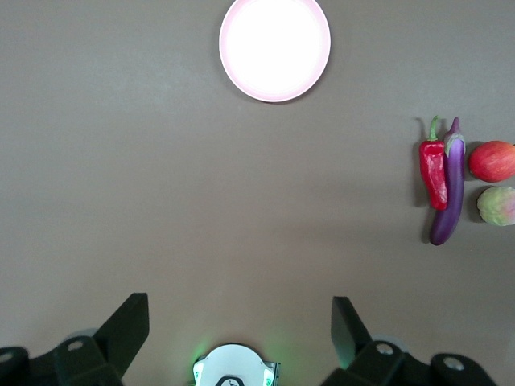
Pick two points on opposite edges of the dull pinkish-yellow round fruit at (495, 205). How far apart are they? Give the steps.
True size ≈ 7.3 cm
Opposite edges: (495, 186), (495, 224)
Apparent size = 224 − 186 = 38 px
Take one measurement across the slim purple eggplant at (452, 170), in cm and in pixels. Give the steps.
True size ≈ 22.2 cm
Opposite edges: (442, 242), (459, 129)
Apparent size = √((459 − 442)² + (242 − 129)²) = 114 px
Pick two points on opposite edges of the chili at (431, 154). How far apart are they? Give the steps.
True size ≈ 15.7 cm
Opposite edges: (430, 126), (435, 208)
Apparent size = √((435 − 430)² + (208 − 126)²) = 82 px
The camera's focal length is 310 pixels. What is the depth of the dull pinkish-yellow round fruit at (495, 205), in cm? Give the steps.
Depth = focal length × true size ÷ apparent size = 310 × 7.3 ÷ 38 = 59.6 cm
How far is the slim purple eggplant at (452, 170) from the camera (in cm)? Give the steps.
Depth = focal length × true size ÷ apparent size = 310 × 22.2 ÷ 114 = 60.4 cm
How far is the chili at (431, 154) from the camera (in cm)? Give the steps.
Depth = focal length × true size ÷ apparent size = 310 × 15.7 ÷ 82 = 59.4 cm
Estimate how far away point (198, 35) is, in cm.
57.7
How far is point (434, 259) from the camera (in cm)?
66.5
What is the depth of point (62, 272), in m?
0.691
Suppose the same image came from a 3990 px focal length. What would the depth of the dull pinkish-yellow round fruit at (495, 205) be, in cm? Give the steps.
Depth = focal length × true size ÷ apparent size = 3990 × 7.3 ÷ 38 = 766.5 cm
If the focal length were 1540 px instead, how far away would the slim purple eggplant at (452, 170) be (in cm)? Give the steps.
Depth = focal length × true size ÷ apparent size = 1540 × 22.2 ÷ 114 = 299.9 cm
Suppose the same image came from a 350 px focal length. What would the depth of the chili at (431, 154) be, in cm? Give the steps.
Depth = focal length × true size ÷ apparent size = 350 × 15.7 ÷ 82 = 67.0 cm
